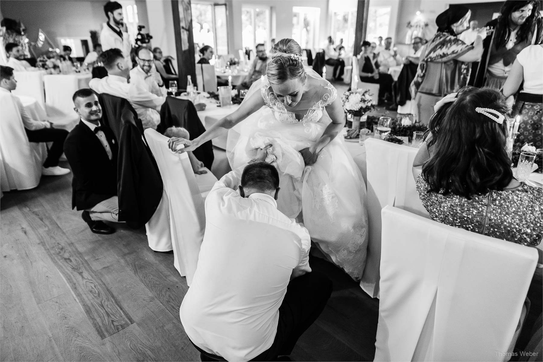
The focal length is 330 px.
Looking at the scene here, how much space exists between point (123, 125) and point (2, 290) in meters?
1.20

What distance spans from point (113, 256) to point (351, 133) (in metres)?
1.84

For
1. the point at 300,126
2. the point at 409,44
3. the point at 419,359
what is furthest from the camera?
the point at 409,44

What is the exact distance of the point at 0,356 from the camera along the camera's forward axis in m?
1.54

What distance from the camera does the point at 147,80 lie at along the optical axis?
11.7ft

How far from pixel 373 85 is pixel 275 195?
506 centimetres

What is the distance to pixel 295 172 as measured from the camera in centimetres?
178

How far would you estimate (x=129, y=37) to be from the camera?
5.26 meters

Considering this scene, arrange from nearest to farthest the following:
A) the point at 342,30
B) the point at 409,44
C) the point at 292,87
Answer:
1. the point at 292,87
2. the point at 342,30
3. the point at 409,44

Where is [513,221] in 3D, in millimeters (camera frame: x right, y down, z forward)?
(772, 130, 1062)

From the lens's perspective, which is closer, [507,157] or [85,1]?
[507,157]

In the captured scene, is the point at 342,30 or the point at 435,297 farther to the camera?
the point at 342,30

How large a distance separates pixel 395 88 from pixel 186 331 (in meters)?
6.21

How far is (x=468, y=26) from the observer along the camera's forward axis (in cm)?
659

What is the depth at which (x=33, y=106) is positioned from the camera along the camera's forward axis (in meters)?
3.67

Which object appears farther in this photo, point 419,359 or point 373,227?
point 373,227

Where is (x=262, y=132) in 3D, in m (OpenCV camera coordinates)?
(-0.05, -0.28, 1.92)

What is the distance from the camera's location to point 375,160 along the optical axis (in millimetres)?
1597

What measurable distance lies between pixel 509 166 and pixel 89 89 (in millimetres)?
2577

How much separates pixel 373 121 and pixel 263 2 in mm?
6343

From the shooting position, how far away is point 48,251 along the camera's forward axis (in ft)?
7.69

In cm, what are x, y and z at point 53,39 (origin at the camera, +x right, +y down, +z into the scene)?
(-674, -436, 1030)

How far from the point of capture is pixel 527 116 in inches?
79.8
